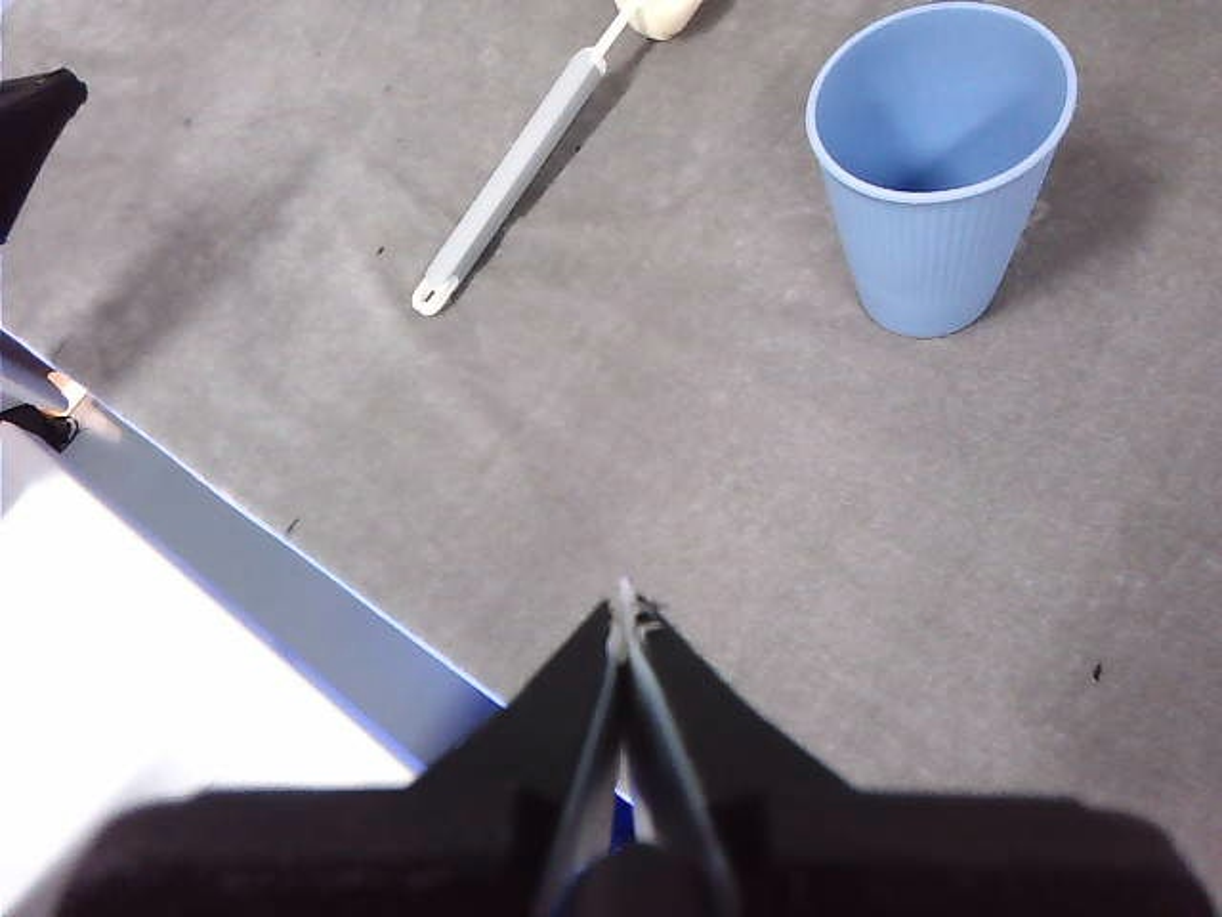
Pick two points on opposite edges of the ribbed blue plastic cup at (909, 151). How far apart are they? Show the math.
Physical size ≈ 8.0 cm
Edges: (807, 108), (1032, 204)
Size in the image = sqrt((1032 - 807)^2 + (204 - 108)^2) = 245 px
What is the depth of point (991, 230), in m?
0.287
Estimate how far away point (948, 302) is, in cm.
33.4
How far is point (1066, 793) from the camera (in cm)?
29.1
